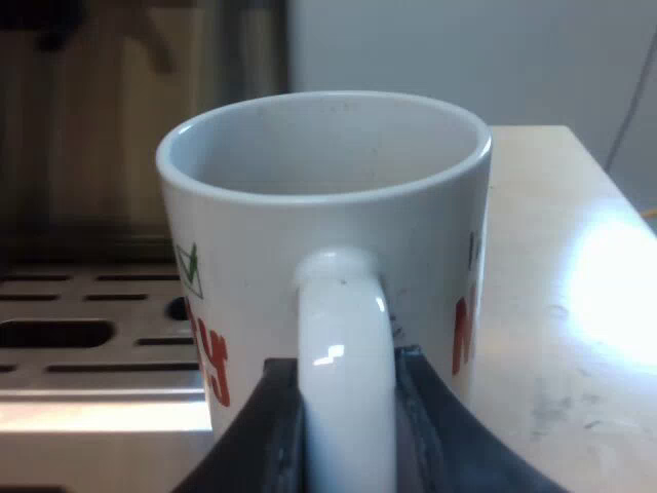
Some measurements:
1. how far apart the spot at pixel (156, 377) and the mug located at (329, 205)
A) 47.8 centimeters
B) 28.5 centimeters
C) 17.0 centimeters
C
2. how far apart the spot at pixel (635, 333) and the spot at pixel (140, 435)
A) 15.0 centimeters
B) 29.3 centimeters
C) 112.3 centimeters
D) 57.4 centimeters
B
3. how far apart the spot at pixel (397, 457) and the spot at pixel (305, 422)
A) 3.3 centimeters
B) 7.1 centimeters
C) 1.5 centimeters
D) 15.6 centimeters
C
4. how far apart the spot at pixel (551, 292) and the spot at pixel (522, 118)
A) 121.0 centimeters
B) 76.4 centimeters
B
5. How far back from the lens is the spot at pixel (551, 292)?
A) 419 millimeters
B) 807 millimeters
A
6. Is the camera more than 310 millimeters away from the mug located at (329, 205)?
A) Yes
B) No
B
